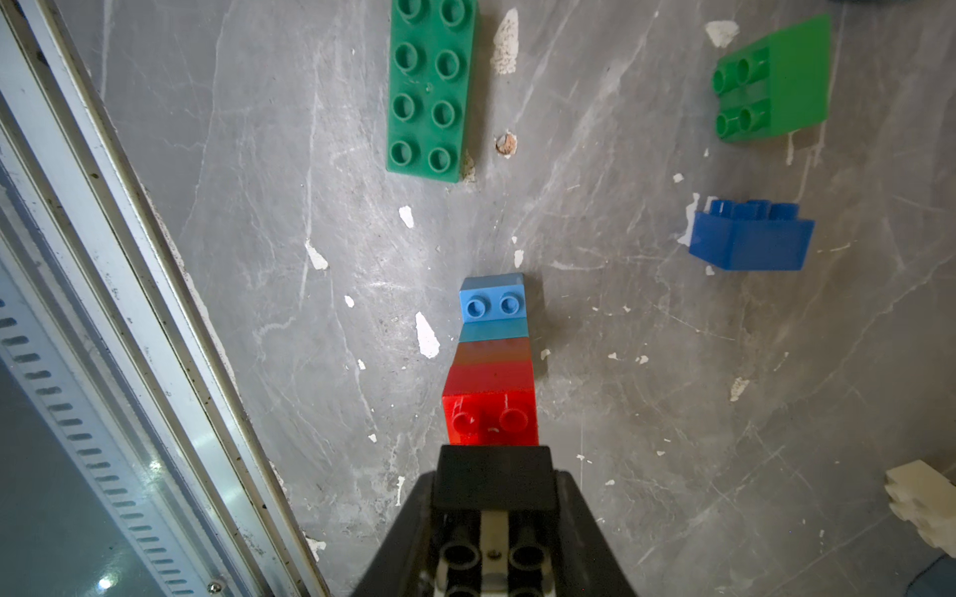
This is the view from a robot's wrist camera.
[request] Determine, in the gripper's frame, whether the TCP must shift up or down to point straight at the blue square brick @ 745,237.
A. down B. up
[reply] B
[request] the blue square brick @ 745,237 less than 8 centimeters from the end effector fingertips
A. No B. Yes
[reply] A
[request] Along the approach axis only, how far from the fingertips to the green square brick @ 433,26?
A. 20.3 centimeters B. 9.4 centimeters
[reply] B
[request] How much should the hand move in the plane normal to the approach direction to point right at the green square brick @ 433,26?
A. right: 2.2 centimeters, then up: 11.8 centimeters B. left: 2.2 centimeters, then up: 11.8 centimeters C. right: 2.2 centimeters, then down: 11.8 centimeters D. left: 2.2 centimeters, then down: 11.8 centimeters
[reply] B
